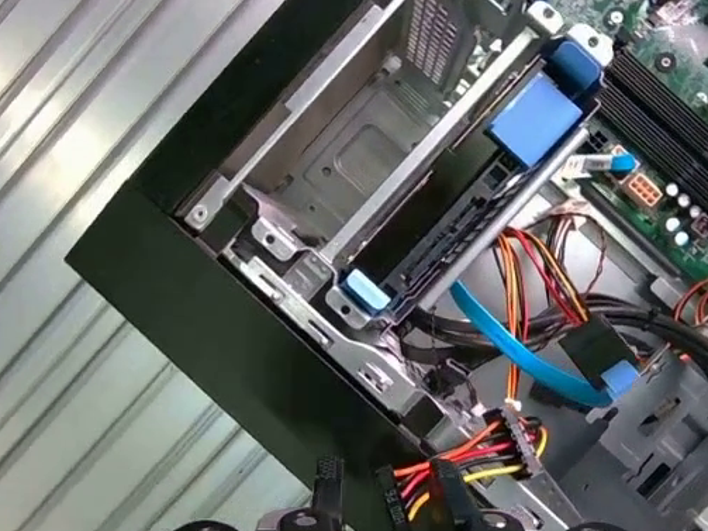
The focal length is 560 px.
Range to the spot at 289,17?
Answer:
17.7 cm.
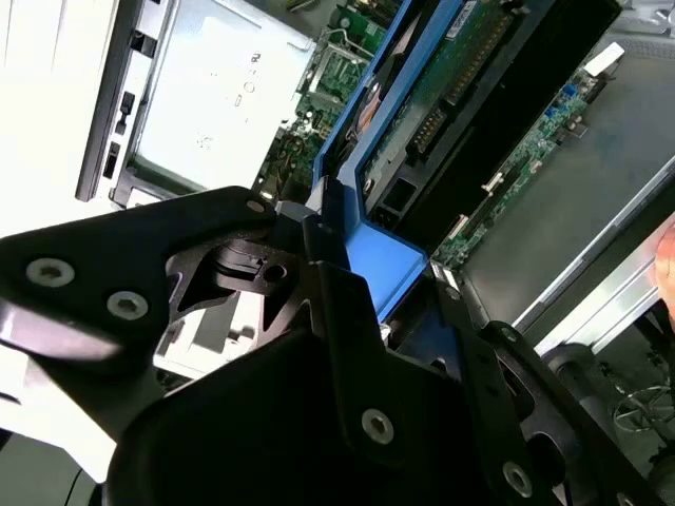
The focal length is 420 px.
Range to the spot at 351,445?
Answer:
6.0 cm.
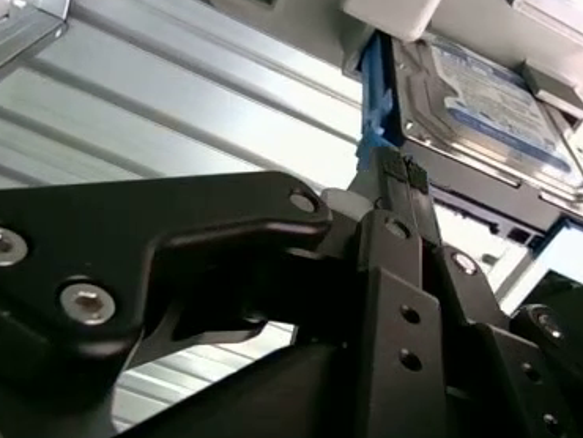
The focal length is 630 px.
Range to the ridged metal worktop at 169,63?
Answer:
36.5 cm.
